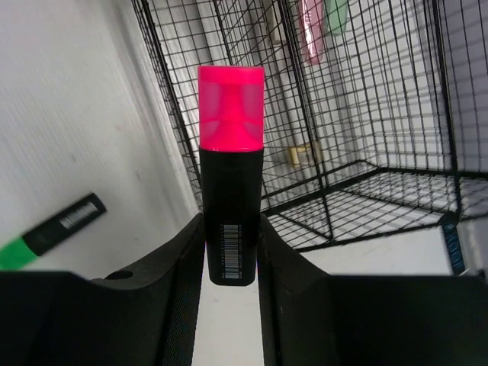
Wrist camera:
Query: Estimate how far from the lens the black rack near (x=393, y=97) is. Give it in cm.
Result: 39.1
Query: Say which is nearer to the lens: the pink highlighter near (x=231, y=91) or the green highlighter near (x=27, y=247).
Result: pink highlighter
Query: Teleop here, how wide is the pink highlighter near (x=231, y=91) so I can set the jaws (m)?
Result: 0.025
